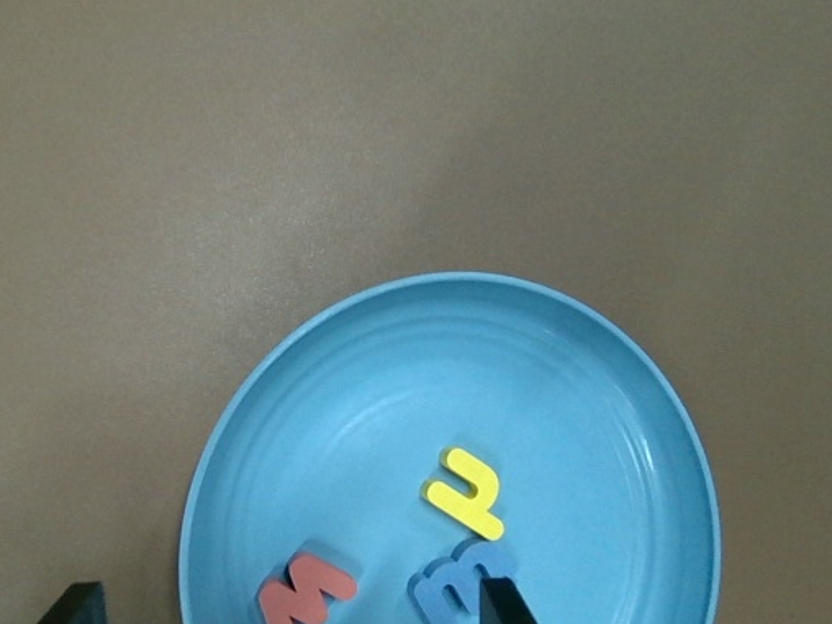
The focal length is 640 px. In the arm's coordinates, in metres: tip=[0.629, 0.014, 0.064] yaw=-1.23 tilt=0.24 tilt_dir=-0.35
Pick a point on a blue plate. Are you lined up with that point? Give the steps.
Blue plate: at (498, 367)
Going straight down, the gripper lands at: (277, 535)
Gap right in the picture: about 0.085 m
Gap up in the picture: about 0.061 m
Picture right, in the arm's axes = (cos(yaw), sin(yaw)) = (cos(-1.23), sin(-1.23)) = (0.334, -0.942)
Picture up, in the arm's axes = (-sin(yaw), cos(yaw)) = (0.942, 0.334)
Move = gap right * picture right + gap up * picture up = 0.085 * (0.334, -0.942) + 0.061 * (0.942, 0.334) = (0.086, -0.060) m
New position = tip + move = (0.629, 0.014) + (0.086, -0.060) = (0.715, -0.046) m
Length of the move = sqrt(0.086^2 + (-0.060)^2) = 0.105 m
Lined up (within 0.02 m)? 0.105 >= 0.02, so no
